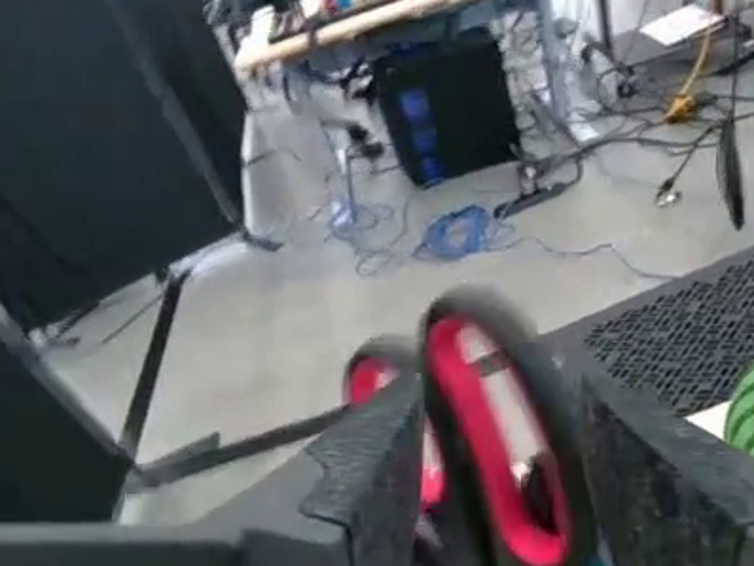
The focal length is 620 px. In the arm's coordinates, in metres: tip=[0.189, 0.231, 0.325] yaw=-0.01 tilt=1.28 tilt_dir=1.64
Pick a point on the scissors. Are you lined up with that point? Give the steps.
Scissors: at (506, 529)
Where the gripper would land, going straight down: (549, 547)
Error right in the picture ≈ -0.008 m
Error up in the picture ≈ 0.005 m
Picture right, in the arm's axes = (cos(yaw), sin(yaw)) = (cos(-0.01), sin(-0.01)) = (1.000, -0.010)
Picture up, in the arm's axes = (-sin(yaw), cos(yaw)) = (0.010, 1.000)
Move = error right * picture right + error up * picture up = -0.008 * (1.000, -0.010) + 0.005 * (0.010, 1.000) = (-0.008, 0.005) m
Target = tip + move = (0.189, 0.231) + (-0.008, 0.005) = (0.181, 0.236) m
Distance to move = sqrt((-0.008)^2 + 0.005^2) = 0.009 m
Lined up (within 0.02 m)? 0.009 < 0.02, so yes
